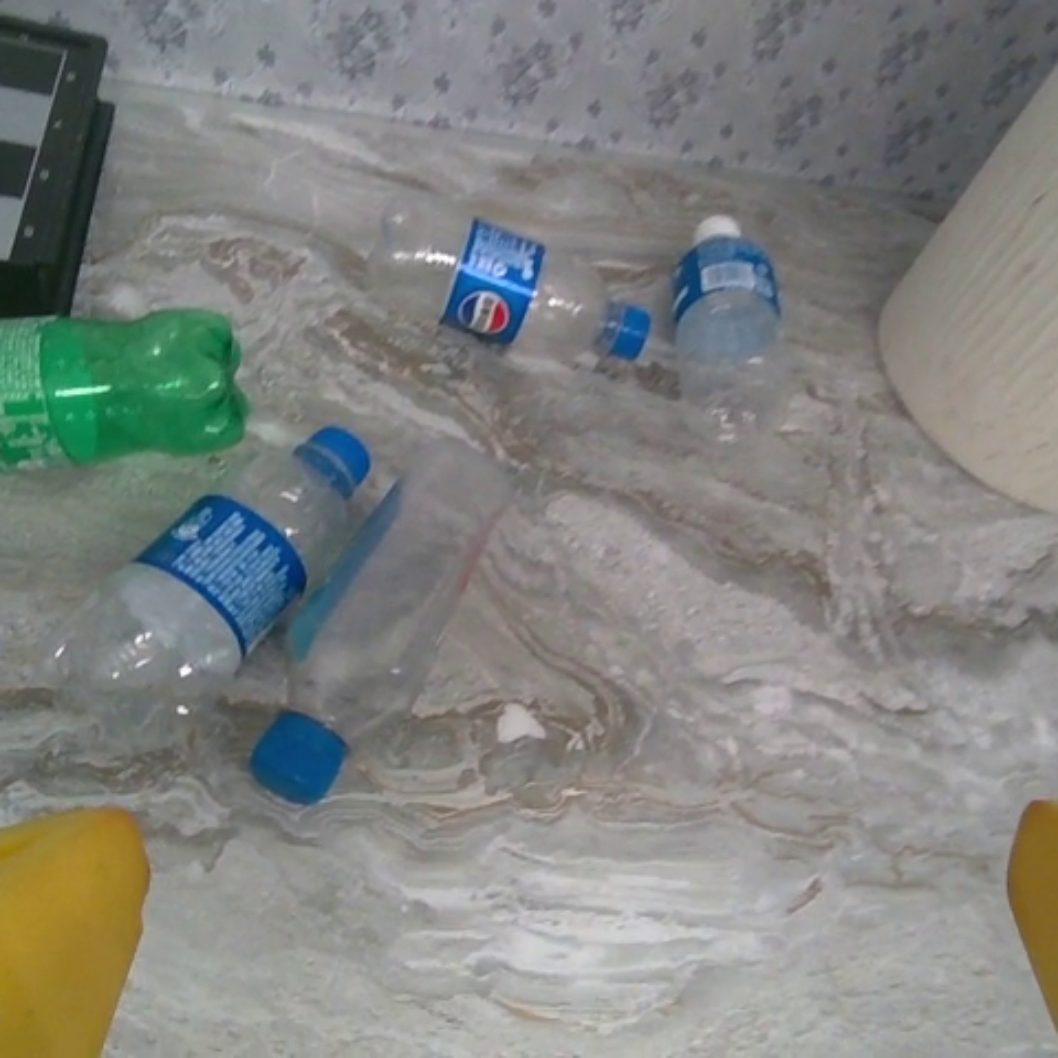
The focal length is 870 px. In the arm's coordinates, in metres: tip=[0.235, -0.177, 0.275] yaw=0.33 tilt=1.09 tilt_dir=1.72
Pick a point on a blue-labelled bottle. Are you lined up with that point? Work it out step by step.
Blue-labelled bottle: pixel (210, 585)
Where the gripper would land, going straight down: (321, 1045)
Offset right in the image: about -0.067 m
Offset up in the image: about 0.136 m
Image right, in the arm's axes = (cos(yaw), sin(yaw)) = (cos(0.33), sin(0.33)) = (0.946, 0.324)
Image up, in the arm's axes = (-sin(yaw), cos(yaw)) = (-0.324, 0.946)
Move = offset right * image right + offset up * image up = -0.067 * (0.946, 0.324) + 0.136 * (-0.324, 0.946) = (-0.107, 0.107) m
New position = tip + move = (0.235, -0.177) + (-0.107, 0.107) = (0.128, -0.070) m
Distance to move = sqrt((-0.107)^2 + 0.107^2) = 0.151 m
Lined up (within 0.02 m)? 0.151 >= 0.02, so no
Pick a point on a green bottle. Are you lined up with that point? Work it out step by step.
Green bottle: pixel (56, 393)
Where the gripper would land, going straight down: (321, 1045)
Offset right in the image: about -0.141 m
Offset up in the image: about 0.208 m
Image right, in the arm's axes = (cos(yaw), sin(yaw)) = (cos(0.33), sin(0.33)) = (0.946, 0.324)
Image up, in the arm's axes = (-sin(yaw), cos(yaw)) = (-0.324, 0.946)
Move = offset right * image right + offset up * image up = -0.141 * (0.946, 0.324) + 0.208 * (-0.324, 0.946) = (-0.201, 0.151) m
New position = tip + move = (0.235, -0.177) + (-0.201, 0.151) = (0.034, -0.026) m
Distance to move = sqrt((-0.201)^2 + 0.151^2) = 0.251 m
Lined up (within 0.02 m)? 0.251 >= 0.02, so no
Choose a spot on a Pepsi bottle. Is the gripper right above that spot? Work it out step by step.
Pepsi bottle: pixel (508, 298)
Where the gripper would land, going straight down: (321, 1045)
Offset right in the image: about 0.037 m
Offset up in the image: about 0.339 m
Image right, in the arm's axes = (cos(yaw), sin(yaw)) = (cos(0.33), sin(0.33)) = (0.946, 0.324)
Image up, in the arm's axes = (-sin(yaw), cos(yaw)) = (-0.324, 0.946)
Move = offset right * image right + offset up * image up = 0.037 * (0.946, 0.324) + 0.339 * (-0.324, 0.946) = (-0.075, 0.333) m
New position = tip + move = (0.235, -0.177) + (-0.075, 0.333) = (0.160, 0.156) m
Distance to move = sqrt((-0.075)^2 + 0.333^2) = 0.341 m
Lined up (within 0.02 m)? 0.341 >= 0.02, so no
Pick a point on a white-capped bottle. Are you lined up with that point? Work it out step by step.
White-capped bottle: pixel (728, 309)
Where the gripper would land, going straight down: (321, 1045)
Offset right in the image: about 0.163 m
Offset up in the image: about 0.364 m
Image right, in the arm's axes = (cos(yaw), sin(yaw)) = (cos(0.33), sin(0.33)) = (0.946, 0.324)
Image up, in the arm's axes = (-sin(yaw), cos(yaw)) = (-0.324, 0.946)
Move = offset right * image right + offset up * image up = 0.163 * (0.946, 0.324) + 0.364 * (-0.324, 0.946) = (0.036, 0.397) m
New position = tip + move = (0.235, -0.177) + (0.036, 0.397) = (0.271, 0.220) m
Distance to move = sqrt(0.036^2 + 0.397^2) = 0.399 m
Lined up (within 0.02 m)? 0.399 >= 0.02, so no
